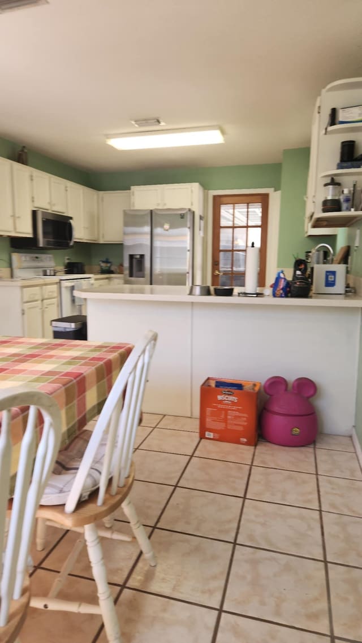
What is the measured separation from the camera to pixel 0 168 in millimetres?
4031

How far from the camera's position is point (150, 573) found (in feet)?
4.59

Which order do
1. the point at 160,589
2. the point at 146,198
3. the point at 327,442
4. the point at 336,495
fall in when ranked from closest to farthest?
the point at 160,589, the point at 336,495, the point at 327,442, the point at 146,198

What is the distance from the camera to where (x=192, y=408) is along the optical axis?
2773 millimetres

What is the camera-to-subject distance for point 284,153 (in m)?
4.65

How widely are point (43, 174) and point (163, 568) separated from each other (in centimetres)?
447

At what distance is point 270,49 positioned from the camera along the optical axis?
98.9 inches

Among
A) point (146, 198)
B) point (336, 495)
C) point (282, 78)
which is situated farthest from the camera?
point (146, 198)

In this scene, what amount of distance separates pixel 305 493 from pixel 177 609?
885mm

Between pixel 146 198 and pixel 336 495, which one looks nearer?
pixel 336 495

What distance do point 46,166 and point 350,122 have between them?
4010 millimetres

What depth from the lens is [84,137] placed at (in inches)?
168

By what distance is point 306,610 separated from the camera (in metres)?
1.25

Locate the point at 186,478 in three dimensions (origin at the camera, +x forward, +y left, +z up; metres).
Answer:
(2.01, -0.03, -0.80)

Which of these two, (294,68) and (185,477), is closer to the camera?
(185,477)

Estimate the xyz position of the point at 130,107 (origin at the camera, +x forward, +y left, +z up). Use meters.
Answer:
(3.46, 0.44, 1.88)

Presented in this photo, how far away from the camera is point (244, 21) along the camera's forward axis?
7.34ft

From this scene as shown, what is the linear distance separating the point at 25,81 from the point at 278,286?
8.08ft

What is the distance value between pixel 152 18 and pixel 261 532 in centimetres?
267

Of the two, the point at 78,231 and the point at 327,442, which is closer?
the point at 327,442

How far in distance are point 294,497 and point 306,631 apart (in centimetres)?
70

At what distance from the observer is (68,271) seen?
5.59m

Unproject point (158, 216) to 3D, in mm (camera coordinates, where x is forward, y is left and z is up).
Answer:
(5207, 303, 1394)
